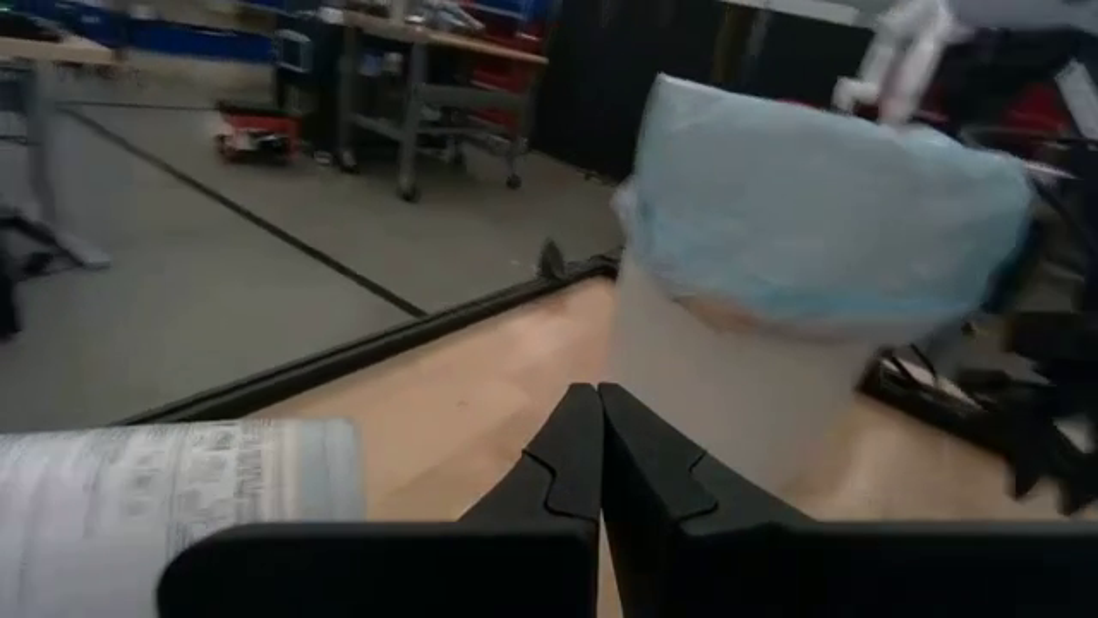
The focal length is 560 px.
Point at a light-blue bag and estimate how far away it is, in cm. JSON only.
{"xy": [829, 222], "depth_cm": 29.7}
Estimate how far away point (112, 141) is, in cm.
332.6
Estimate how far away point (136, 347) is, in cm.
169.6
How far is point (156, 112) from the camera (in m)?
4.128
